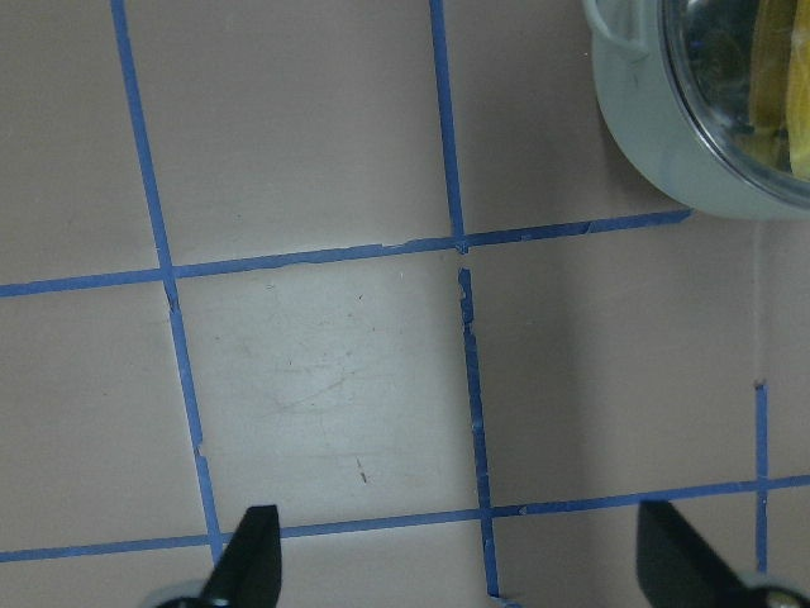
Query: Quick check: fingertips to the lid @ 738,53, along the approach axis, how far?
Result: 26.1 centimeters
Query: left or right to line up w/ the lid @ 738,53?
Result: Right
